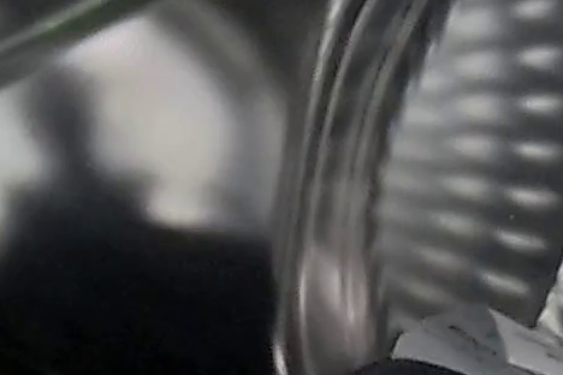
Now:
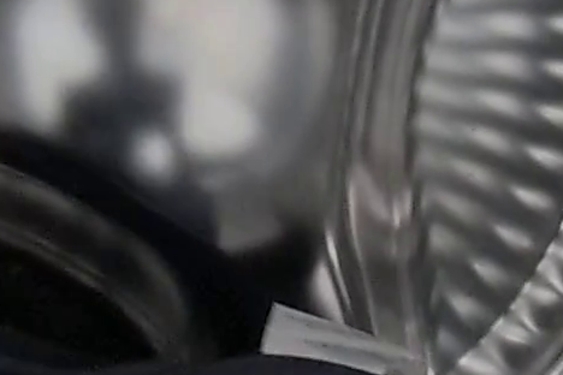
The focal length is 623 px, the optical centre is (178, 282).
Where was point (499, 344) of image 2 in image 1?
out of view
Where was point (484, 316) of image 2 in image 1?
out of view
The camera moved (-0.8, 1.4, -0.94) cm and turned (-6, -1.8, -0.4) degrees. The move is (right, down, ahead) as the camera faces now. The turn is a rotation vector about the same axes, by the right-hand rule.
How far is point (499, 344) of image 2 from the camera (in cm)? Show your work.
Match in image 1: out of view, so can't triangulate
Depth by eye ≈ 24.2 cm
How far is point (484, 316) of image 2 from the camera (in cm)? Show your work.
Match in image 1: out of view, so can't triangulate
Depth by eye ≈ 23.4 cm
